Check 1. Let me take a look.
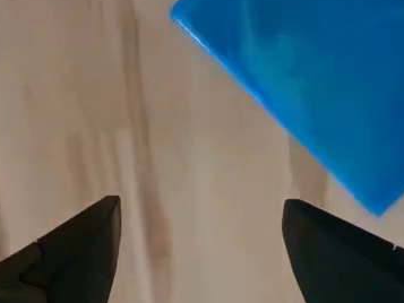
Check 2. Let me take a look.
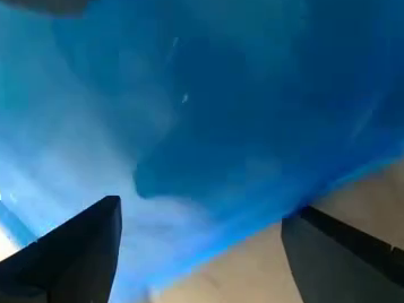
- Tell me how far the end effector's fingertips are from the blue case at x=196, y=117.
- 3.1 cm.
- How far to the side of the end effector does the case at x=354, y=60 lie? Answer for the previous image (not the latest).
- Right: 9.8 cm.
